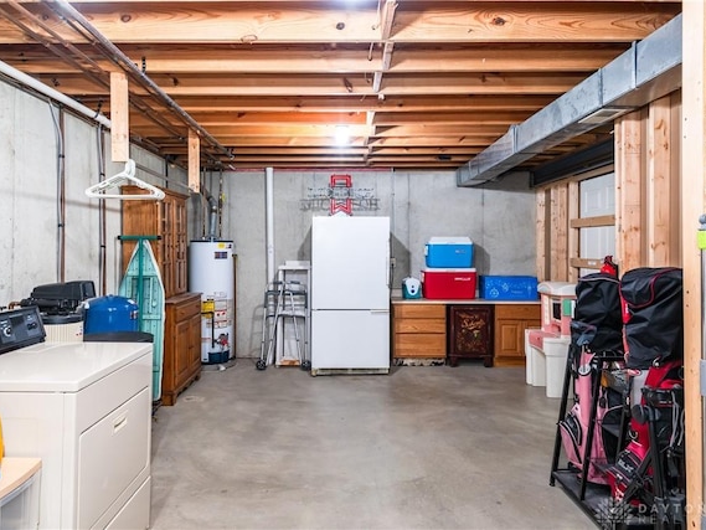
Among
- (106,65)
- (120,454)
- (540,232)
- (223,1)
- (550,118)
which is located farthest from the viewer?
(540,232)

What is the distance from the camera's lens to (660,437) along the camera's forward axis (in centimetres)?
204

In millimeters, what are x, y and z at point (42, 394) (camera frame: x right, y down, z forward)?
(-1052, 437, 1539)

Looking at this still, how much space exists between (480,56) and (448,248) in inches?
127

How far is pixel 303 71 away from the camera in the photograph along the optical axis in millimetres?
2807

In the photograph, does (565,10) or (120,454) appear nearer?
(120,454)

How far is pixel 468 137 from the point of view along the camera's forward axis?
15.1ft

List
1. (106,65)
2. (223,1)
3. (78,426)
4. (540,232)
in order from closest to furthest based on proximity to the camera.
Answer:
(78,426) < (223,1) < (106,65) < (540,232)

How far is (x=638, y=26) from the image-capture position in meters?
2.44

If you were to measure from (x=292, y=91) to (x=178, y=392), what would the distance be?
2930 mm

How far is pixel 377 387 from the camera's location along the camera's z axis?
482 cm

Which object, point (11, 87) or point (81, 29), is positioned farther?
point (11, 87)

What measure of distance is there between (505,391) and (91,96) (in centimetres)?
450

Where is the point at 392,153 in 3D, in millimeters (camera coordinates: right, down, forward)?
(445, -1263, 5282)

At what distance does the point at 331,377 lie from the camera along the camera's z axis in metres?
5.21

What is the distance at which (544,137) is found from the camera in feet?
11.7

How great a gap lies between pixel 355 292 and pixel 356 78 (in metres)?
2.61

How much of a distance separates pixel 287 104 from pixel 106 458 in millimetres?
2794

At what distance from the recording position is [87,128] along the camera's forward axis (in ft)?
11.8

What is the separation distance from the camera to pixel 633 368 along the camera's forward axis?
6.78 ft

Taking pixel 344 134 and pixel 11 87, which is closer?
pixel 11 87

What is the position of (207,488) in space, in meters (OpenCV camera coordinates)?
(-0.86, 1.32, 2.71)

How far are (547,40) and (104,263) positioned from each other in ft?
12.0
